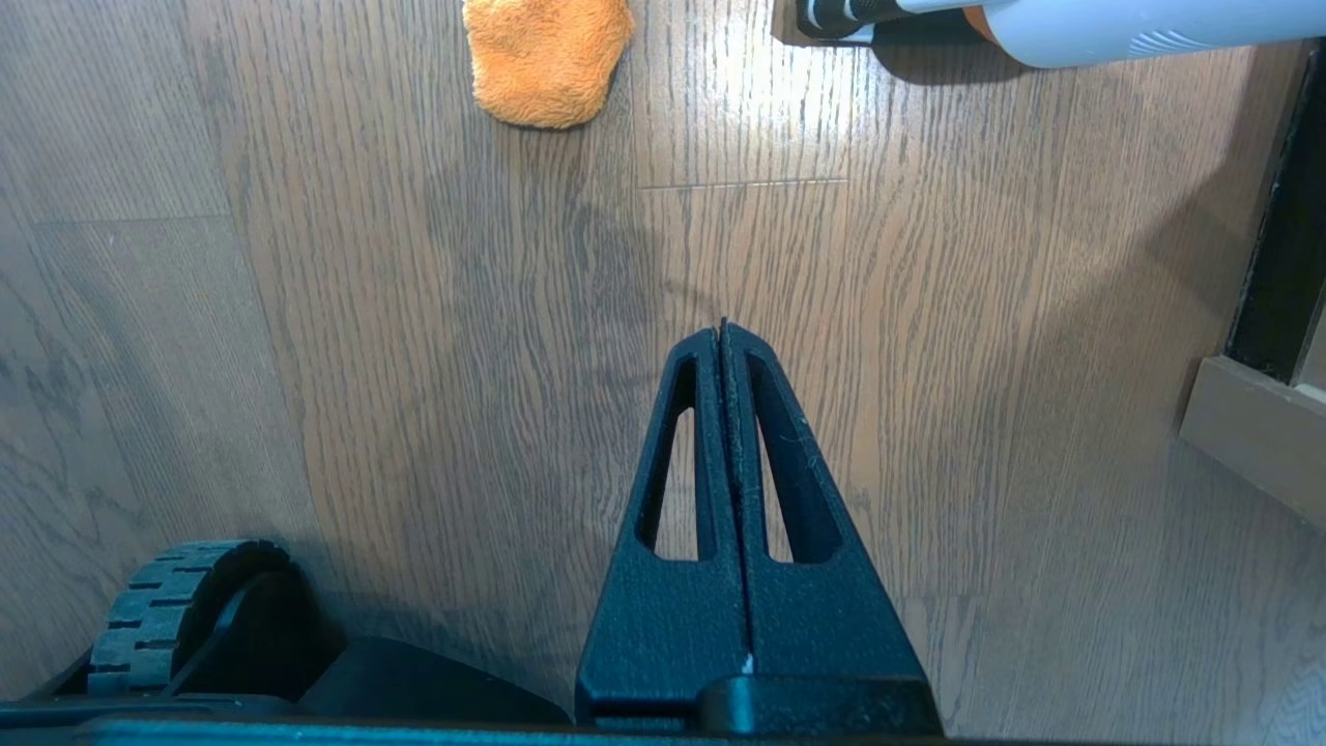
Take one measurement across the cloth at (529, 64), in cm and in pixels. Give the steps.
Actual size ≈ 8.1 cm
Edge pixels: (471, 64), (616, 64)
Size in pixels = 616 - 471 = 145 px
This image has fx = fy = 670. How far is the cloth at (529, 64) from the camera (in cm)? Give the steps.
Distance from the camera = focal length × actual size / size in pixels = 670 × 8.1 / 145 = 37.4 cm
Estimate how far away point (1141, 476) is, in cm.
47.9
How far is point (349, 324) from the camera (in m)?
0.438
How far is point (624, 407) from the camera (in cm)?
45.8
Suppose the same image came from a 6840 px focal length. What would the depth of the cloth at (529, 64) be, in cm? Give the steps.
Distance from the camera = focal length × actual size / size in pixels = 6840 × 8.1 / 145 = 382.1 cm
